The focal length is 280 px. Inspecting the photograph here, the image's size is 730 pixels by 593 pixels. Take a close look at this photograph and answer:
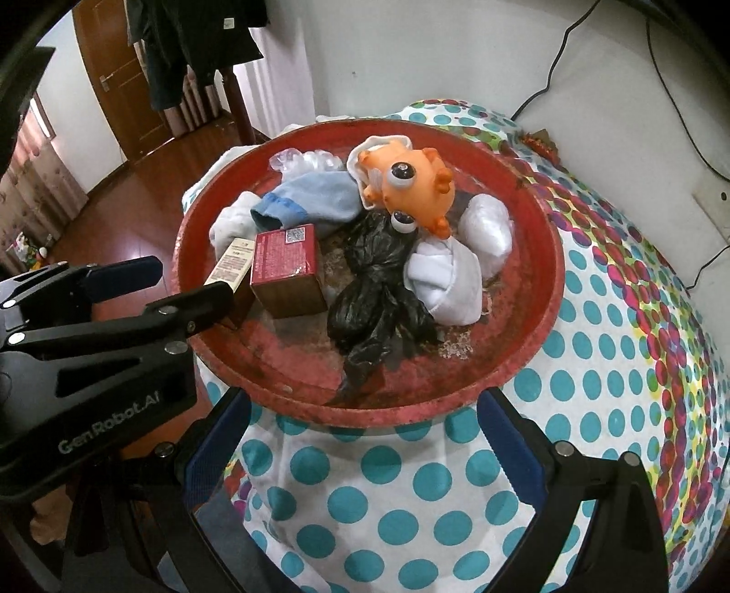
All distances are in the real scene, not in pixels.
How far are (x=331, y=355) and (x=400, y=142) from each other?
16.6cm

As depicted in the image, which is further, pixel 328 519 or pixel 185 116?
pixel 185 116

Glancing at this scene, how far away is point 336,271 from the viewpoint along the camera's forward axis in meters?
0.217

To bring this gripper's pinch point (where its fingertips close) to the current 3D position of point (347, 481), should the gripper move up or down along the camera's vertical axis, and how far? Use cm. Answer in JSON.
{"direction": "down", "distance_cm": 6.6}

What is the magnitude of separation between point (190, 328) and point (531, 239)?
0.838 ft

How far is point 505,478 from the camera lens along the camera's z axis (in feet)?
0.460

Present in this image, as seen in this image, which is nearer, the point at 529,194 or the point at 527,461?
the point at 527,461

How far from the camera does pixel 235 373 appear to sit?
5.52 inches

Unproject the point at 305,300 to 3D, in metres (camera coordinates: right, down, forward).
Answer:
(-0.040, -0.006, 0.184)

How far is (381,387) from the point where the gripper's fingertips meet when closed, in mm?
47

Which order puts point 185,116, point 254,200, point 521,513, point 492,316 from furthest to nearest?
1. point 185,116
2. point 254,200
3. point 492,316
4. point 521,513

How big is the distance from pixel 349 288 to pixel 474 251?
98 mm

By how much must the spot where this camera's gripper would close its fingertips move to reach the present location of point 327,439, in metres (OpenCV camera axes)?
(-0.024, 0.043, 0.029)

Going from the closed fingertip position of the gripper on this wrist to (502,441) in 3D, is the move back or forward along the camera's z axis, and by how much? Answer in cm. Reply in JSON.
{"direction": "back", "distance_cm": 4.6}

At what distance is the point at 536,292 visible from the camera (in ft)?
0.626

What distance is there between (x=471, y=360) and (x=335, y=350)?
0.093 metres

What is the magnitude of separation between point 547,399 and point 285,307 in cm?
19.8

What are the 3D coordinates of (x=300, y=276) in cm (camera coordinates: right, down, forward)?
(-3.8, -2.0, 16.2)

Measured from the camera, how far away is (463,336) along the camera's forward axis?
188mm

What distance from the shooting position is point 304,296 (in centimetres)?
17.9

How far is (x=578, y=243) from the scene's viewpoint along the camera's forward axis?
232 millimetres

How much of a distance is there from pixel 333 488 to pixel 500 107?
540 mm

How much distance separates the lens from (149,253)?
1072 mm

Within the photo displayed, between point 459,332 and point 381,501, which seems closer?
point 381,501

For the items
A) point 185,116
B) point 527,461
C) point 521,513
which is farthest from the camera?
point 185,116

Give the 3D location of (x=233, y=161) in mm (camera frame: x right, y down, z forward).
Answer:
(-138, -157, 244)

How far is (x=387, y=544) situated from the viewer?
125 mm
